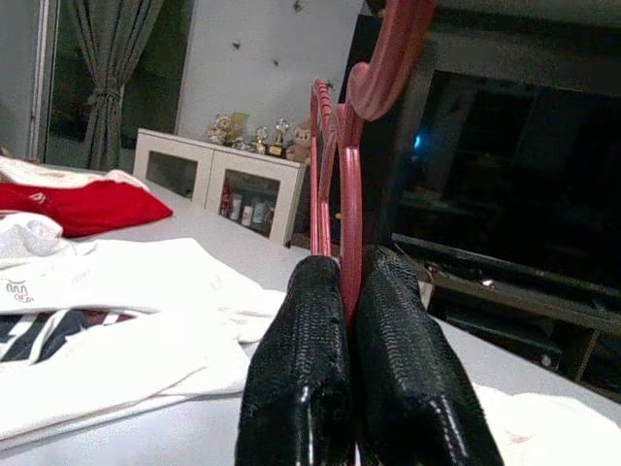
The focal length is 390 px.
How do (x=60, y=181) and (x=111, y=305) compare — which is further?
(x=60, y=181)

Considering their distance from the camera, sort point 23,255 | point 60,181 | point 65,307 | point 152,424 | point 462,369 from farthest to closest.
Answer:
point 60,181
point 23,255
point 65,307
point 152,424
point 462,369

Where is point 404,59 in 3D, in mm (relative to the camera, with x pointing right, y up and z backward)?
(15, 27, -63)

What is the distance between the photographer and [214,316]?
43.3cm

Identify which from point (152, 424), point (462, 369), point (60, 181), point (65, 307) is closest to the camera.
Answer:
point (462, 369)

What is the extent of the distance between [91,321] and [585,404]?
56.8 cm

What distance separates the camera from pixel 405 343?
0.202ft

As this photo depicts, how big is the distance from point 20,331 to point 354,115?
400 millimetres

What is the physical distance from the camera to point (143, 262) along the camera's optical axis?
0.60m

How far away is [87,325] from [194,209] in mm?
805

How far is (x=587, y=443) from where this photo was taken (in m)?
0.39

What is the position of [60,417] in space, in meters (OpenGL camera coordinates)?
(-0.169, -0.128, -0.268)

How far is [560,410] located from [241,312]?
0.38 metres

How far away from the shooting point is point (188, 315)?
1.369 feet

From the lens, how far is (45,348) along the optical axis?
33.3cm

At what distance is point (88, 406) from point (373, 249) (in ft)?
0.94

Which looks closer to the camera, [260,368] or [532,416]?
[260,368]

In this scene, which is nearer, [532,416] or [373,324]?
[373,324]

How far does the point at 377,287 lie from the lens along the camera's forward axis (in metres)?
0.08

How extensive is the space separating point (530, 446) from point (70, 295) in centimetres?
49.2

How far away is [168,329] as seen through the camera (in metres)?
0.39

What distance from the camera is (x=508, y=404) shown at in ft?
1.41

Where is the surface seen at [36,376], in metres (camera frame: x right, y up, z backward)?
(-0.196, -0.106, -0.283)
